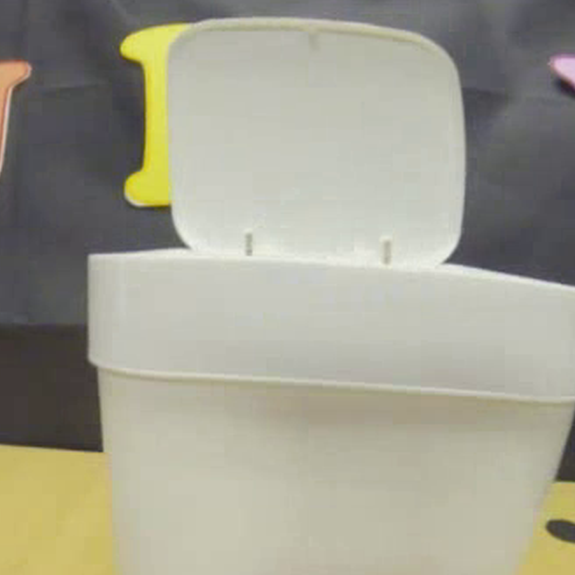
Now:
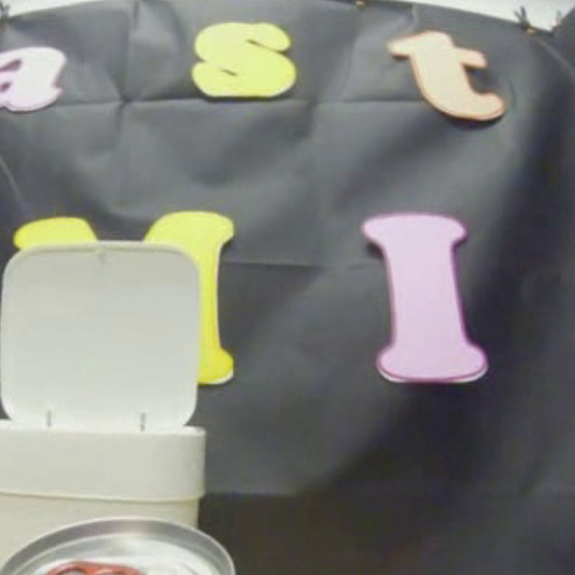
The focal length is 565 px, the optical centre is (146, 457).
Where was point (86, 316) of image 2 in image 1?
[291, 112]
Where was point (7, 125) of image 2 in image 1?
out of view
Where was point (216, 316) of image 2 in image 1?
hidden
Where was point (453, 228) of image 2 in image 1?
out of view
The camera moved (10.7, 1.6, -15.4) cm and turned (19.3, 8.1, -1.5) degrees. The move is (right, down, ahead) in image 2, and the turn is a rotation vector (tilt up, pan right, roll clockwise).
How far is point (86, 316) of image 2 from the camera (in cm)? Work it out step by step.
In image 1: (291, 112)
Lens distortion: too large to triangulate
Depth by eye: about 50.5 cm
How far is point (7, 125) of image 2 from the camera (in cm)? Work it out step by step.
In image 1: out of view, so can't triangulate
Depth by eye: about 85.1 cm
